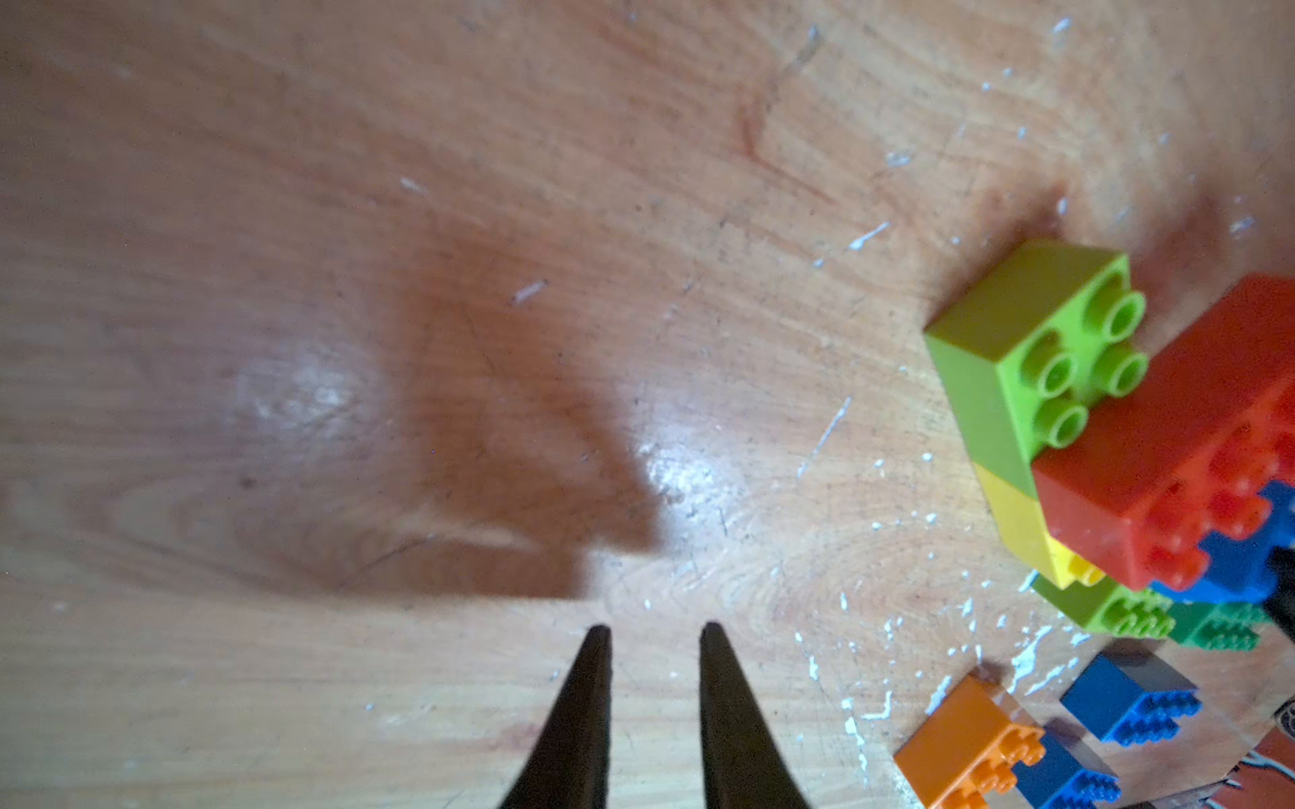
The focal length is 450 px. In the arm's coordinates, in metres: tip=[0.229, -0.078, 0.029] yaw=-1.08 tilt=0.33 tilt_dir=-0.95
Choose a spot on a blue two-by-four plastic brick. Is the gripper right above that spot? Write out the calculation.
Blue two-by-four plastic brick: at (1130, 695)
Spot straight below the gripper: (631, 589)
Error right in the image: about 0.228 m
Error up in the image: about -0.119 m
Image right, in the arm's axes = (cos(yaw), sin(yaw)) = (cos(-1.08), sin(-1.08)) = (0.471, -0.882)
Image up, in the arm's axes = (-sin(yaw), cos(yaw)) = (0.882, 0.471)
Move = error right * image right + error up * image up = 0.228 * (0.471, -0.882) + (-0.119) * (0.882, 0.471) = (0.002, -0.257) m
Target = tip + move = (0.229, -0.078) + (0.002, -0.257) = (0.231, -0.335) m
Length of the move = sqrt(0.002^2 + (-0.257)^2) = 0.257 m
Lined up (within 0.02 m)? 0.257 >= 0.02, so no
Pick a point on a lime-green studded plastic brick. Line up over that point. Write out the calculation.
Lime-green studded plastic brick: at (1032, 352)
Spot straight below the gripper: (631, 589)
Error right in the image: about 0.079 m
Error up in the image: about 0.054 m
Image right, in the arm's axes = (cos(yaw), sin(yaw)) = (cos(-1.08), sin(-1.08)) = (0.471, -0.882)
Image up, in the arm's axes = (-sin(yaw), cos(yaw)) = (0.882, 0.471)
Move = error right * image right + error up * image up = 0.079 * (0.471, -0.882) + 0.054 * (0.882, 0.471) = (0.085, -0.044) m
Target = tip + move = (0.229, -0.078) + (0.085, -0.044) = (0.314, -0.122) m
Length of the move = sqrt(0.085^2 + (-0.044)^2) = 0.096 m
Lined up before the move (within 0.02 m)? 0.096 >= 0.02, so no
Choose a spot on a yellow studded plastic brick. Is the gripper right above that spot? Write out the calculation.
Yellow studded plastic brick: at (1018, 512)
Spot straight below the gripper: (631, 589)
Error right in the image: about 0.110 m
Error up in the image: about 0.002 m
Image right, in the arm's axes = (cos(yaw), sin(yaw)) = (cos(-1.08), sin(-1.08)) = (0.471, -0.882)
Image up, in the arm's axes = (-sin(yaw), cos(yaw)) = (0.882, 0.471)
Move = error right * image right + error up * image up = 0.110 * (0.471, -0.882) + 0.002 * (0.882, 0.471) = (0.054, -0.096) m
Target = tip + move = (0.229, -0.078) + (0.054, -0.096) = (0.283, -0.174) m
Length of the move = sqrt(0.054^2 + (-0.096)^2) = 0.110 m
Lined up (within 0.02 m)? 0.110 >= 0.02, so no
